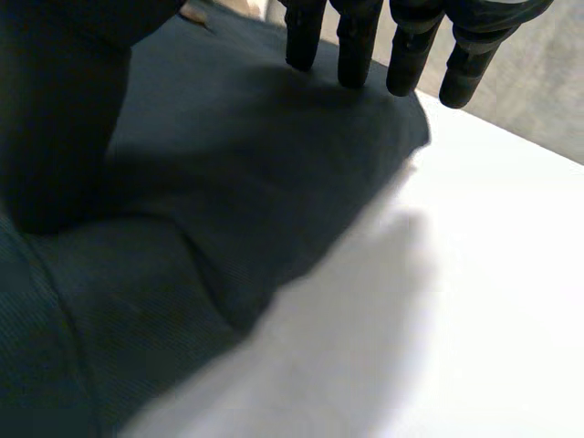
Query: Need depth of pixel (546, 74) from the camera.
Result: 19 in.
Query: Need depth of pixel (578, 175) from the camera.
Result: 16 in.
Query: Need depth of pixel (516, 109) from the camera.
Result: 20 in.
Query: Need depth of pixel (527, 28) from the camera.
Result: 19 in.
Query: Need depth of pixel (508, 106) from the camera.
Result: 21 in.
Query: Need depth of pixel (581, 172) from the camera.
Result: 17 in.
